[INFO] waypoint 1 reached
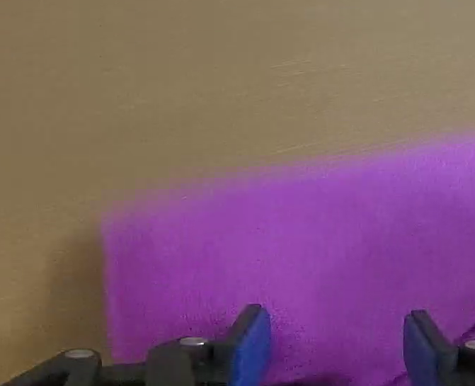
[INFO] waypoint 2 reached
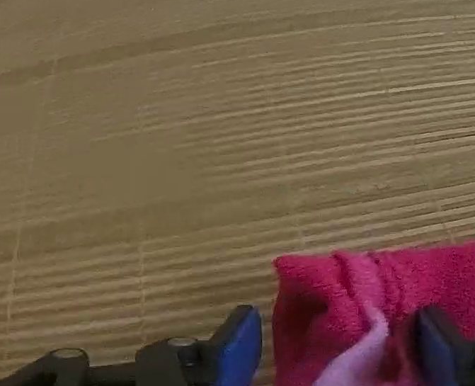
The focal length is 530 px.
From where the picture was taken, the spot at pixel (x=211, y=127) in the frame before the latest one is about 15.9 inches away.
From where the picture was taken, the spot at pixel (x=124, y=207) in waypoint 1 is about 13.4 inches away.
